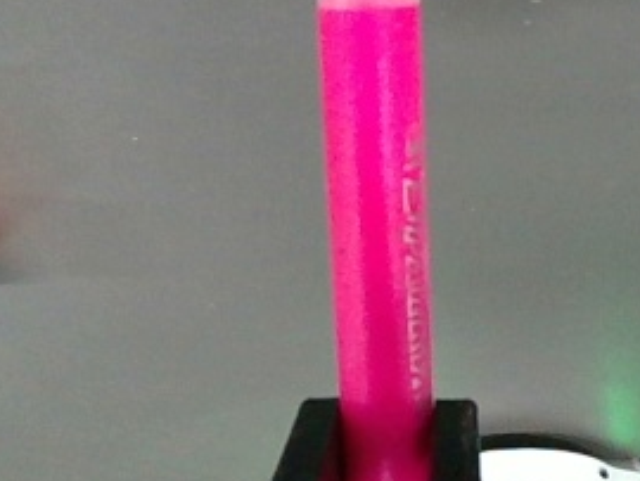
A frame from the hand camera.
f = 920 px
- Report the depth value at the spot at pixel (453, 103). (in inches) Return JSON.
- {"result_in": 13}
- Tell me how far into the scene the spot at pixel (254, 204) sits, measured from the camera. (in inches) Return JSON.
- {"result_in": 16}
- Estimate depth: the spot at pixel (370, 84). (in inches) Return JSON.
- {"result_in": 5}
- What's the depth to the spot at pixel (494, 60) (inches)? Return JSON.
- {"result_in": 12}
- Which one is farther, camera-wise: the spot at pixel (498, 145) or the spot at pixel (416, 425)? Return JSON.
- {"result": "spot at pixel (498, 145)"}
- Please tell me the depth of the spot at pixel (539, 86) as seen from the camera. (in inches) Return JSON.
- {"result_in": 13}
